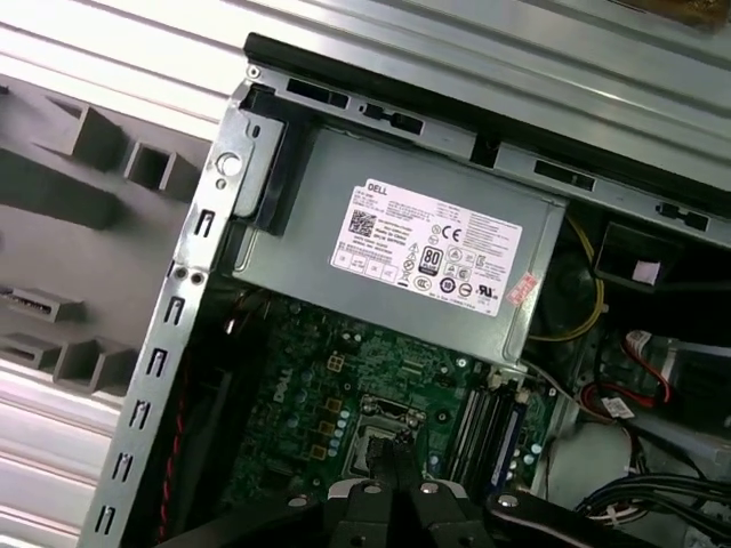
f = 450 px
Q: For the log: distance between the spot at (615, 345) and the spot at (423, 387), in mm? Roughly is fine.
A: roughly 154 mm
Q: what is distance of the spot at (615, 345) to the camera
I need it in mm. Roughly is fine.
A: The camera is 348 mm from the spot at (615, 345).
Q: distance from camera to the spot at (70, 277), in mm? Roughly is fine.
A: About 346 mm.
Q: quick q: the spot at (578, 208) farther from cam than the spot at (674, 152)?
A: No
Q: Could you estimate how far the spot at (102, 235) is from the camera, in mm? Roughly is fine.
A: The camera is 348 mm from the spot at (102, 235).
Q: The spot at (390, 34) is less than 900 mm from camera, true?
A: Yes
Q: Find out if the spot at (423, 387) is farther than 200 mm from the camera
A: Yes
